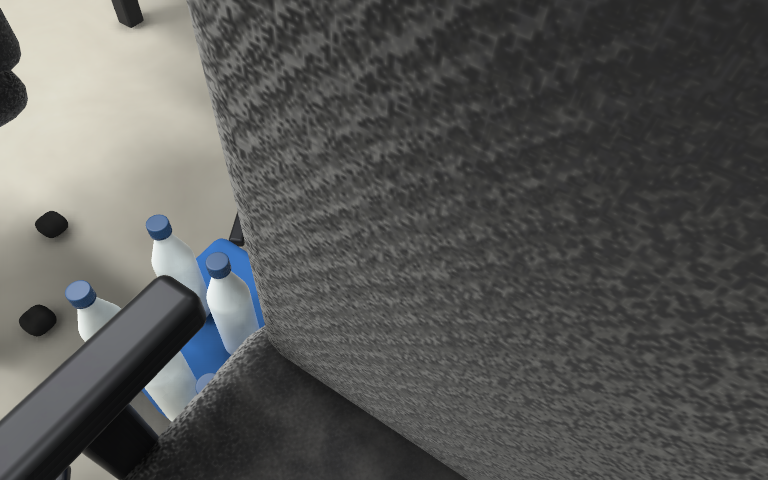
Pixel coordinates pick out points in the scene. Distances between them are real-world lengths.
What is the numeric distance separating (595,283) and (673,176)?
68 millimetres

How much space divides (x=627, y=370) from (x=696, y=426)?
1.69 inches

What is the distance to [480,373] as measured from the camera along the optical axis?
0.354m

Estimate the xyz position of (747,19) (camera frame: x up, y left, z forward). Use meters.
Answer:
(0.057, -0.093, 0.142)

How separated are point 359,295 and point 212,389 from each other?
26.6cm

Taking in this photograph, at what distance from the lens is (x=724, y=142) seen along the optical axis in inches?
6.56

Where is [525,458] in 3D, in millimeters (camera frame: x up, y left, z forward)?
(-160, -104, 405)

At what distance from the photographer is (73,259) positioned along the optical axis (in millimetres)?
1270

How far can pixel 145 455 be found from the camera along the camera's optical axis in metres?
0.528

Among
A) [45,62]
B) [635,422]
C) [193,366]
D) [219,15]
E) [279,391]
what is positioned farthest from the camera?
[45,62]

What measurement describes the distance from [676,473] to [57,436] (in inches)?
16.03

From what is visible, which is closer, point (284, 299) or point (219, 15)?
point (219, 15)

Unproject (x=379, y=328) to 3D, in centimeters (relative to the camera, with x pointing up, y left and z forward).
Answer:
(-6.3, 0.3, 39.3)

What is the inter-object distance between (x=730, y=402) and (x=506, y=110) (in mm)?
165

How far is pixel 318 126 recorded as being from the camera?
0.896 feet

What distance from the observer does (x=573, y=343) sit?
0.277 metres

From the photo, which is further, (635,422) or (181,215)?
(181,215)

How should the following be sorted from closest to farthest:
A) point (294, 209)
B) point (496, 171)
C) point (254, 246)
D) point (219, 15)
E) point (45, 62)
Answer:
point (496, 171)
point (219, 15)
point (294, 209)
point (254, 246)
point (45, 62)

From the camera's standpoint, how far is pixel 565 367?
296mm

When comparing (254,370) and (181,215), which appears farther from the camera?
(181,215)

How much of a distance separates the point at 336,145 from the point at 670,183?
0.152 m

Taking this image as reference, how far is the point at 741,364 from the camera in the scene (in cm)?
22.4

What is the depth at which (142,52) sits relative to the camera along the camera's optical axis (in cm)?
172.8
